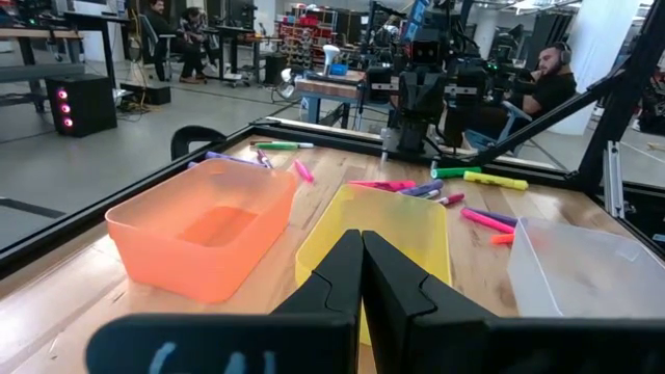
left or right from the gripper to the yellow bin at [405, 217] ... Right
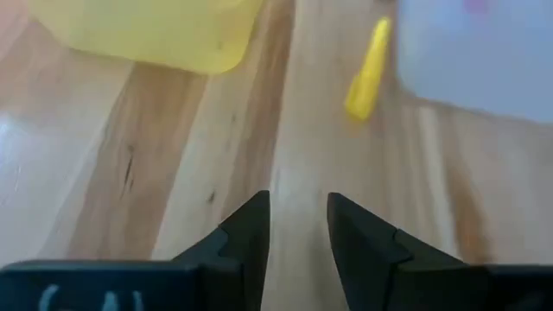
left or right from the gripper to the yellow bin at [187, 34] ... Left
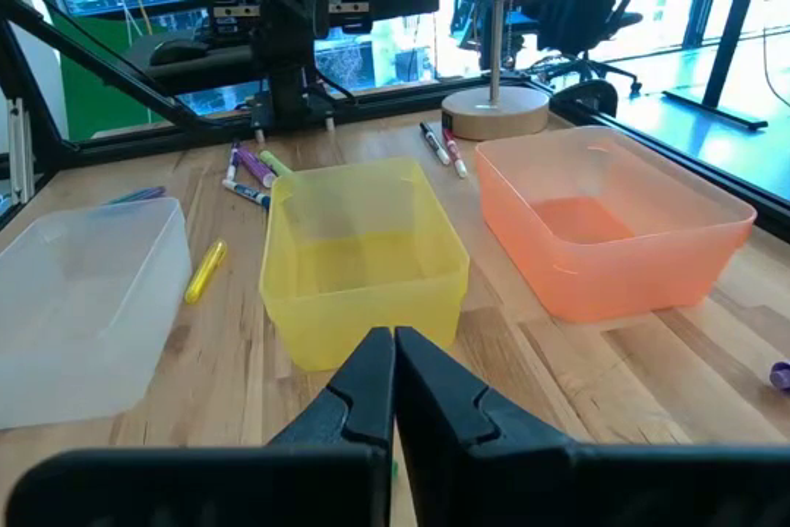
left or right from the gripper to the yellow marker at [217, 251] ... Left
